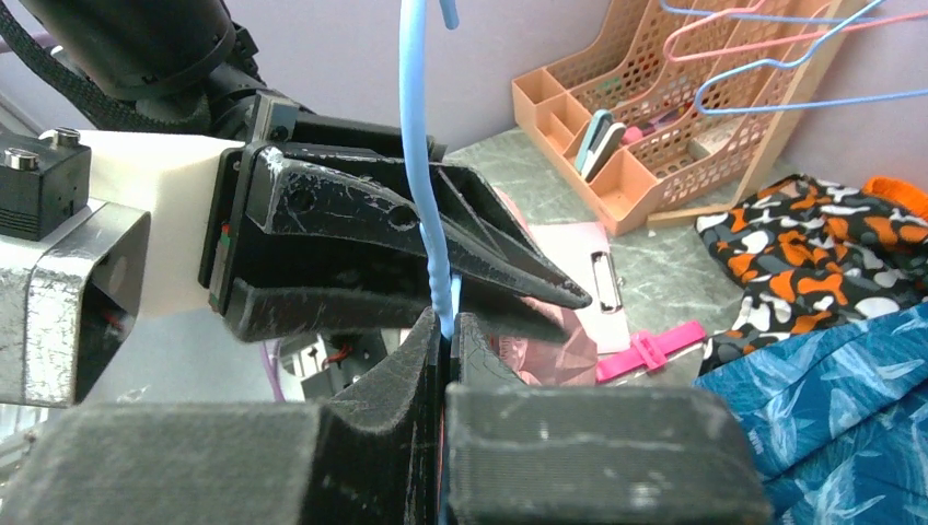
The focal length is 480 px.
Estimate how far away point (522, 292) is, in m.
0.174
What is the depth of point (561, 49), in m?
0.837
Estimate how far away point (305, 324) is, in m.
0.160
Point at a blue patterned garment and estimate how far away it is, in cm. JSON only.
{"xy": [826, 393], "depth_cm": 42.2}
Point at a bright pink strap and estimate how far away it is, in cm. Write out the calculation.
Position in the image: (649, 350)
Edge pixels: (645, 331), (654, 369)
Size in pixels = sqrt((654 - 645)**2 + (369 - 331)**2) = 39 px
True size ~ 4.8 cm
Distance = focal length * true size / size in pixels = 480 * 4.8 / 39 = 59.1 cm
